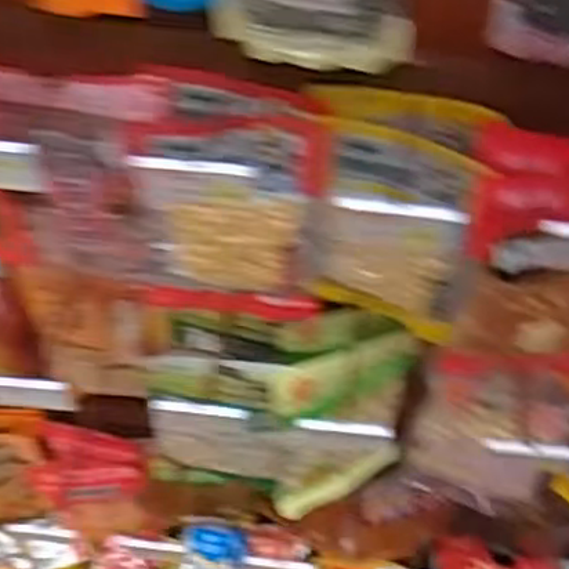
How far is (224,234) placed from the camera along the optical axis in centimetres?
83.1

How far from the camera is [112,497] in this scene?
1.212m

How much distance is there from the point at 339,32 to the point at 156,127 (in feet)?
0.541

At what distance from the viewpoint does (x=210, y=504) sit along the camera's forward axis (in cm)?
136.5

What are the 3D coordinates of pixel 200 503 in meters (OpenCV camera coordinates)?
(-0.127, 0.335, 1.355)

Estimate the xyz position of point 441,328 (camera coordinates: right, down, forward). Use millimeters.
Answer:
(155, 44, 888)

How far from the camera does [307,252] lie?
2.813ft

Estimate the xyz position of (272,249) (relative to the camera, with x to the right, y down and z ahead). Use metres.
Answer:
(-0.010, -0.031, 0.852)

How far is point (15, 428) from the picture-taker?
4.156 feet

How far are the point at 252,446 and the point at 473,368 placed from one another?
0.273 meters

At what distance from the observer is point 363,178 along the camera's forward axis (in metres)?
0.795

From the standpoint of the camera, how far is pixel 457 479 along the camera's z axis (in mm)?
1092

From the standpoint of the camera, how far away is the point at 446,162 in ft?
2.479

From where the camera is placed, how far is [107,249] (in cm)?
91.6

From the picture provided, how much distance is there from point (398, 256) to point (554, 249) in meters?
0.175

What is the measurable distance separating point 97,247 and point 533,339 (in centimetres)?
43.8
